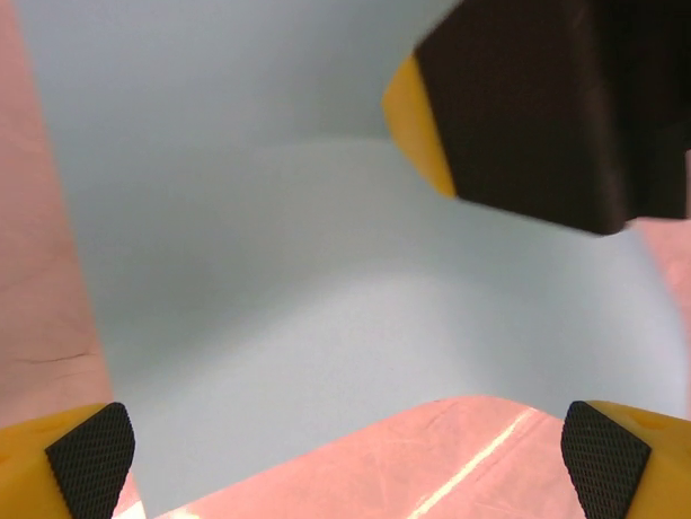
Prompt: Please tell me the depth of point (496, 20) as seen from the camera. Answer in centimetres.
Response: 8.0

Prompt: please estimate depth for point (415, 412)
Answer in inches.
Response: 6.8

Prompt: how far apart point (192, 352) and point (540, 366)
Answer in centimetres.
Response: 15.4

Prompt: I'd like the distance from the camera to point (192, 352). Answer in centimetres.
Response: 13.4

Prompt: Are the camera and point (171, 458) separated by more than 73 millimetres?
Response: Yep.

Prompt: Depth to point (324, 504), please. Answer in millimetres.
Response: 156

